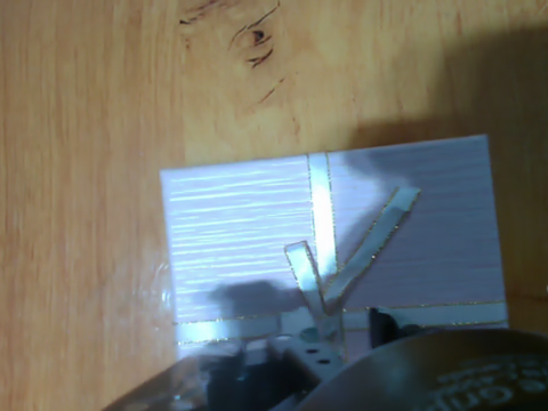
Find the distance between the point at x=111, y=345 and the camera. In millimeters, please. Maybe 268 mm.
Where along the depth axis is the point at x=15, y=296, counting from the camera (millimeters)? The camera is 270 mm from the point at x=15, y=296.
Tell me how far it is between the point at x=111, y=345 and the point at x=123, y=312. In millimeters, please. Approximately 18 mm.
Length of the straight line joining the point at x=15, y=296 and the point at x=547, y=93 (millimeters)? Straight line: 296 mm.
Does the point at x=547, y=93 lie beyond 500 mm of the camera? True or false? false
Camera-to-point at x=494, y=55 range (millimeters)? I'd estimate 273 mm.
